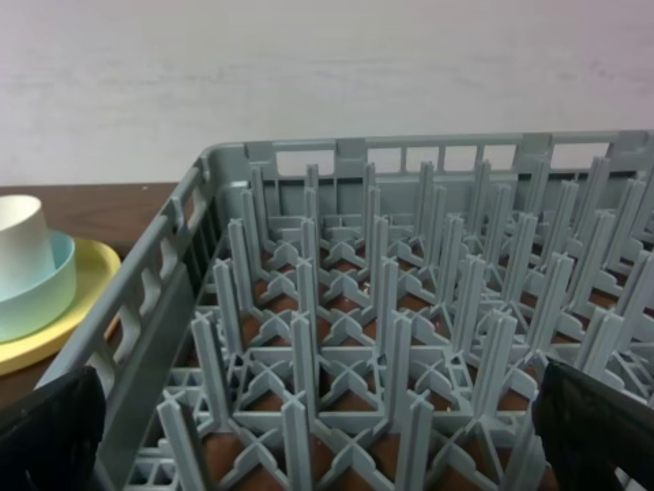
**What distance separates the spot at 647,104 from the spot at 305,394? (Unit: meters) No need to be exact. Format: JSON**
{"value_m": 0.57}

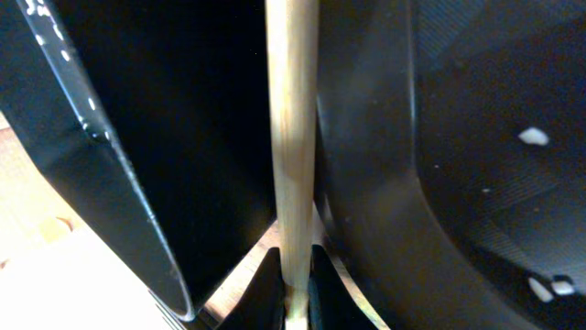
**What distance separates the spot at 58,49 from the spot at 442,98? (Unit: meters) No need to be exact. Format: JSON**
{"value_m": 0.25}

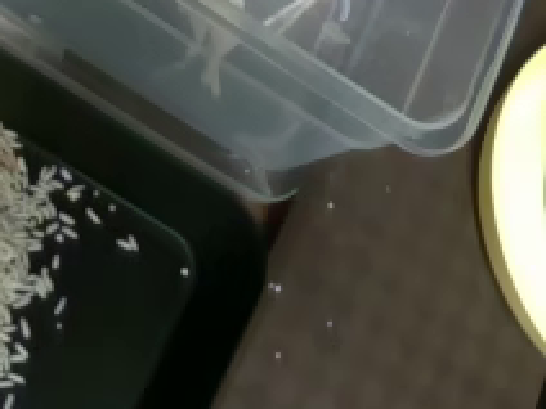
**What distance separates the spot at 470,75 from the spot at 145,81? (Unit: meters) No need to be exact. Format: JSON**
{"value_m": 0.11}

